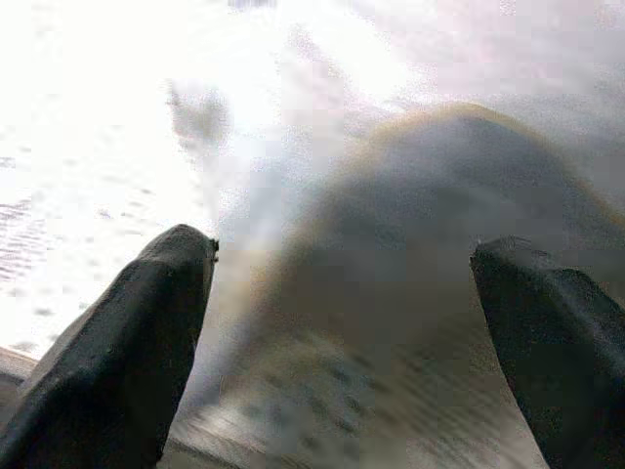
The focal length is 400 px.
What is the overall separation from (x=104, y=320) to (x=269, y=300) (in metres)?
0.070

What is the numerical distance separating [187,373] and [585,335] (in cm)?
7.4

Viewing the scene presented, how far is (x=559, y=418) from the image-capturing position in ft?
0.223

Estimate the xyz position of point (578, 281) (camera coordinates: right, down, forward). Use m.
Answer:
(0.047, 0.010, 0.071)

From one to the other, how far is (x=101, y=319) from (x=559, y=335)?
0.074 metres

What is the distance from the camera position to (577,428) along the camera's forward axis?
0.064m

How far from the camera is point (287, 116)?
14.5cm

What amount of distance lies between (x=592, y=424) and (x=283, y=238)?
87 millimetres

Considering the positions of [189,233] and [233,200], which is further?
[233,200]

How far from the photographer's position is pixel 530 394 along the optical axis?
0.076m

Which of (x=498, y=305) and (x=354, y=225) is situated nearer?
(x=498, y=305)

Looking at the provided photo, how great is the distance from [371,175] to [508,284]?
5.9cm

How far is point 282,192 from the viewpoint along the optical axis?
129mm

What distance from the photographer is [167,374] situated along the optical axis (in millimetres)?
72

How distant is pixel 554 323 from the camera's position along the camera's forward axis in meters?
0.068

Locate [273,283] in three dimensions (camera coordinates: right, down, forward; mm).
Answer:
(-13, 18, 127)

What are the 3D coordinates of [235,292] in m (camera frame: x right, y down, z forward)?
(-0.025, 0.021, 0.129)

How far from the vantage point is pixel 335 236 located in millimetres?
129

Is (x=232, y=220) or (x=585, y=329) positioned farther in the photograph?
(x=232, y=220)

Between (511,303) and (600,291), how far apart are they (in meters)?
0.017

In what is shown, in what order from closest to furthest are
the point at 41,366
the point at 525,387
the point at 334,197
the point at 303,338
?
the point at 41,366, the point at 525,387, the point at 334,197, the point at 303,338

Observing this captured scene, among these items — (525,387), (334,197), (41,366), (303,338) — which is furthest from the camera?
(303,338)

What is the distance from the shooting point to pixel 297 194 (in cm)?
12.7
